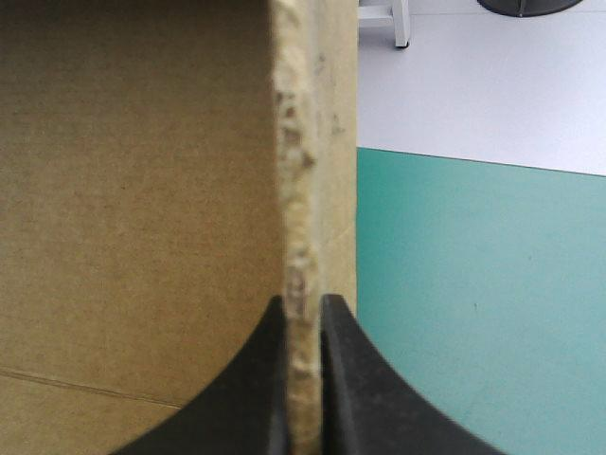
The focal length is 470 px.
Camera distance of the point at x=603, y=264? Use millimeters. 507 millimeters.
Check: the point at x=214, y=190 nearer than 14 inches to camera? Yes.
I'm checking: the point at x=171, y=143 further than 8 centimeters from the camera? Yes.
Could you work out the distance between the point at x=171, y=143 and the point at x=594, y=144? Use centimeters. 63.0 centimeters.
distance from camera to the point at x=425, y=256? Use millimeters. 571 millimeters.
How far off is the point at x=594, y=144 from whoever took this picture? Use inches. 24.9 inches.
